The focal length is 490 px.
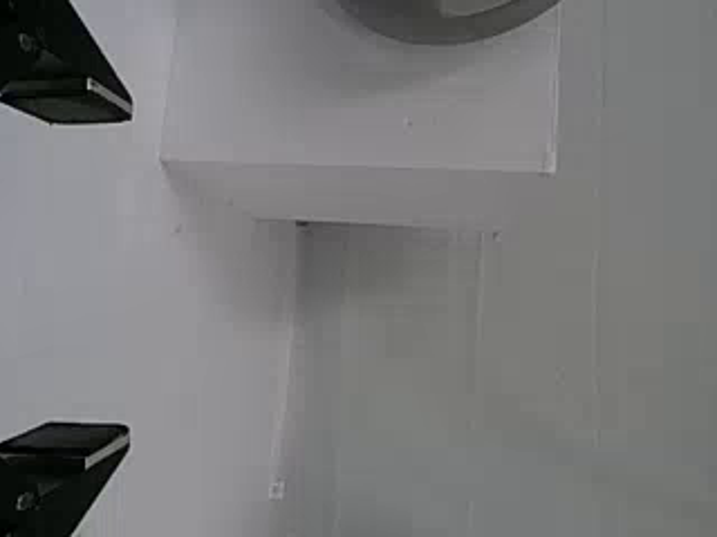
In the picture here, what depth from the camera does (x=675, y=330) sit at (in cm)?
95.4

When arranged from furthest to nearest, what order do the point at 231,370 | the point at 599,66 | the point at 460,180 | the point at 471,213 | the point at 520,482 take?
the point at 599,66
the point at 520,482
the point at 231,370
the point at 471,213
the point at 460,180

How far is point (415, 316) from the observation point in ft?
3.316

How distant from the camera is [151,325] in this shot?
51.6 centimetres

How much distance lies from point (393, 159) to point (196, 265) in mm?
294

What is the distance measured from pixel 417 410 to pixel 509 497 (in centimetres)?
24.4

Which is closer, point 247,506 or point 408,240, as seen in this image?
point 247,506

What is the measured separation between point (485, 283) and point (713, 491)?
58.0cm

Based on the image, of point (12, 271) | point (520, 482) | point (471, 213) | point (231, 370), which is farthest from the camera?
point (520, 482)

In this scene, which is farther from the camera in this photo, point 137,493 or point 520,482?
point 520,482

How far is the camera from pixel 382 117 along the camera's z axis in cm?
47.9

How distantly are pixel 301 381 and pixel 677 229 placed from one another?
82.9 cm

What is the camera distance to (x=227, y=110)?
0.501 metres

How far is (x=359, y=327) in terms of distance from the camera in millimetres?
1021

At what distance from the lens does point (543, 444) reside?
3.128 ft

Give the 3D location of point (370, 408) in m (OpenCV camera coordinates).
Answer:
(0.025, 0.290, 0.998)

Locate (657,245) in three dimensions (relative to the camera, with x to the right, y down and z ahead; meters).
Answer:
(0.602, -0.047, 0.976)

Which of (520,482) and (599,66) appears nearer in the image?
(520,482)

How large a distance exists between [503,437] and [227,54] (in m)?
0.840

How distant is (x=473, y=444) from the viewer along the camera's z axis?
0.967 meters

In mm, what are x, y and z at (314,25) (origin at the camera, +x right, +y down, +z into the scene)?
(-45, -251, 498)

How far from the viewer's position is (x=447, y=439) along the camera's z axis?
3.195ft

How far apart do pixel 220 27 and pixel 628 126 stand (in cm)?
86.9
